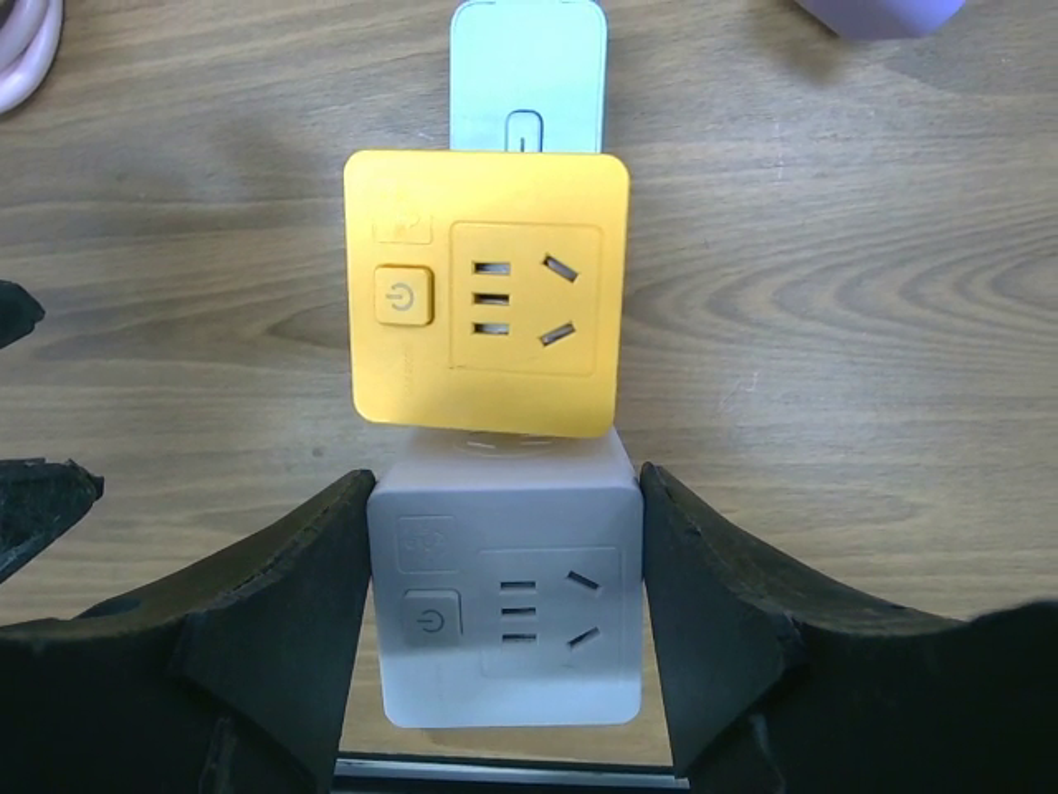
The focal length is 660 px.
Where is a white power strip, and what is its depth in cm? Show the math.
Location: (508, 536)
Endpoints: (374, 578), (640, 578)
Apparent span = 640 - 374 = 266 px
Actual span ≈ 5.6 cm
Depth = focal length · actual span / apparent span = 660 · 5.6 / 266 = 13.9 cm
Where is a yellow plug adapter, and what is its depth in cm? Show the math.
Location: (486, 255)
Endpoints: (482, 429), (488, 153)
Apparent span = √((488 - 482)² + (429 - 153)²) = 276 px
Actual span ≈ 5.7 cm
Depth = focal length · actual span / apparent span = 660 · 5.7 / 276 = 13.6 cm
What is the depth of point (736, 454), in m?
0.226
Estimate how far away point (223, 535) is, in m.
0.263
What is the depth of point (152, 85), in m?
0.219
